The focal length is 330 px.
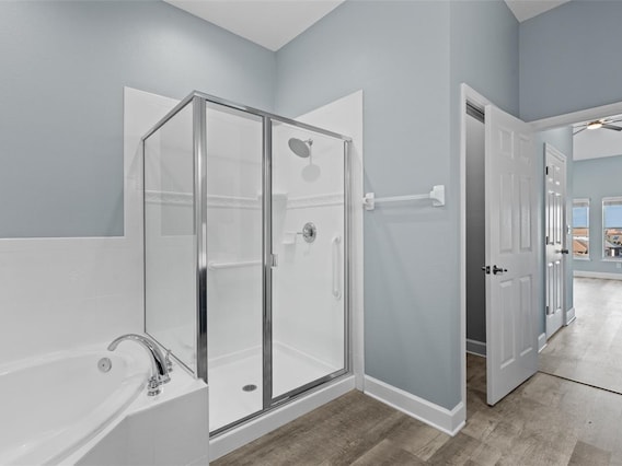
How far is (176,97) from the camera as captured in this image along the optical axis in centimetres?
263

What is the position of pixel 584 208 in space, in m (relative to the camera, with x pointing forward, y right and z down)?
(8.22, 6.82, -0.61)

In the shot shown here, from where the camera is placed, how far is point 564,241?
4.05 m

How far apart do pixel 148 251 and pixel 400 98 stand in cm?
206

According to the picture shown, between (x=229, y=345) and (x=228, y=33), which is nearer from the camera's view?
(x=229, y=345)

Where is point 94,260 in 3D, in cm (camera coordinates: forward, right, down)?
(222, -143, 19)

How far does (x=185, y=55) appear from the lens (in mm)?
2700

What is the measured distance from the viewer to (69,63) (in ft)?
7.01

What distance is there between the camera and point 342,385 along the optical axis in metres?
2.44

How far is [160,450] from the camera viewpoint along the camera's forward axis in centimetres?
147

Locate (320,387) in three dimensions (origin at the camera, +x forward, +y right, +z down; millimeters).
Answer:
(2331, 67, 1088)

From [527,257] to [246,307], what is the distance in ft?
7.34

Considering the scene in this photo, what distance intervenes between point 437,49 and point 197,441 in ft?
8.38

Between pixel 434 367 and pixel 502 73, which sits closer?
pixel 434 367

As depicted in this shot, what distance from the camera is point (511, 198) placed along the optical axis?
8.16 ft

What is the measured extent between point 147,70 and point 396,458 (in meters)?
3.02

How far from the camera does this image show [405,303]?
223cm

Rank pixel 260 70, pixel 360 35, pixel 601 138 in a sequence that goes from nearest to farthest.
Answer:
pixel 360 35
pixel 260 70
pixel 601 138

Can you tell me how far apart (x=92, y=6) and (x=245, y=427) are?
284 centimetres

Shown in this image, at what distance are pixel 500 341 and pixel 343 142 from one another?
1.85 meters

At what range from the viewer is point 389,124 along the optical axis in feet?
7.65

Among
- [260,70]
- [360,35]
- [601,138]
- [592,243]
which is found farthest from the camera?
[592,243]

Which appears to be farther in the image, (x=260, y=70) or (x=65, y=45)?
(x=260, y=70)
